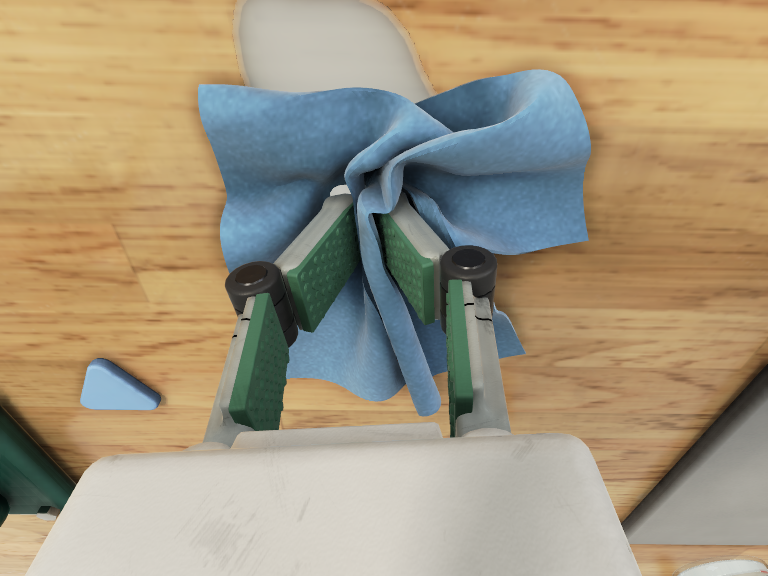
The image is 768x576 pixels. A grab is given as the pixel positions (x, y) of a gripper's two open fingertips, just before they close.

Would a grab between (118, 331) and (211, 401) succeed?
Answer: No

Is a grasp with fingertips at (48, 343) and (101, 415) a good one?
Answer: No

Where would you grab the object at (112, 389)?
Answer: [[64, 362], [180, 407]]

